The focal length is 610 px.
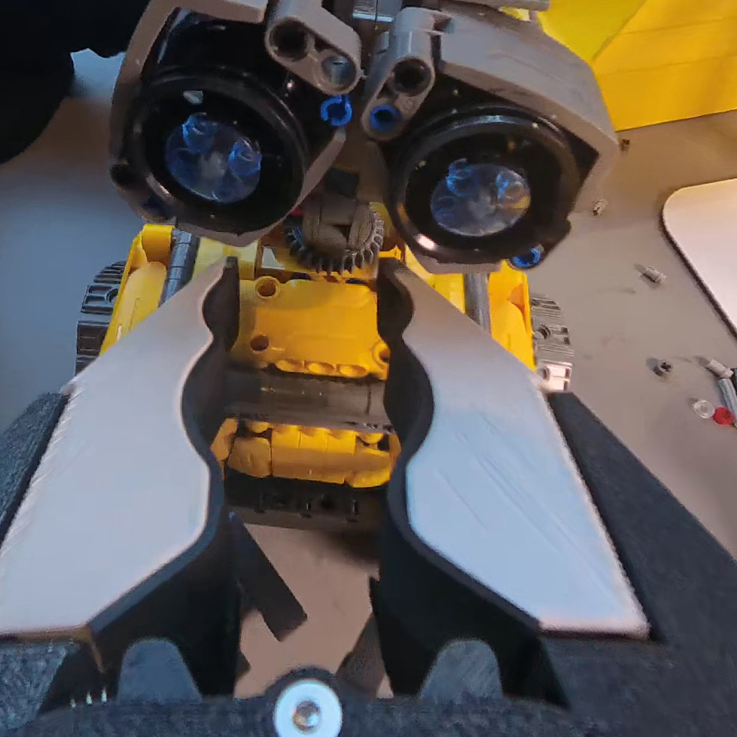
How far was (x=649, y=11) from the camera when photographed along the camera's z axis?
282 mm

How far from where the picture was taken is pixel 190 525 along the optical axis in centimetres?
7.2

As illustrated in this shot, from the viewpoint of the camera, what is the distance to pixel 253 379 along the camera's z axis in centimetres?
15.3

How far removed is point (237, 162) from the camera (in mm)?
96

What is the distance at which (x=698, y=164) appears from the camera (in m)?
0.37

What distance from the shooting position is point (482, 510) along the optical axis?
0.255ft

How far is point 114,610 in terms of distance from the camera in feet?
0.21

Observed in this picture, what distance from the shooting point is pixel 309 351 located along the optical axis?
15.2cm

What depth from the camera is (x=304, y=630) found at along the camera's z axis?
0.23m
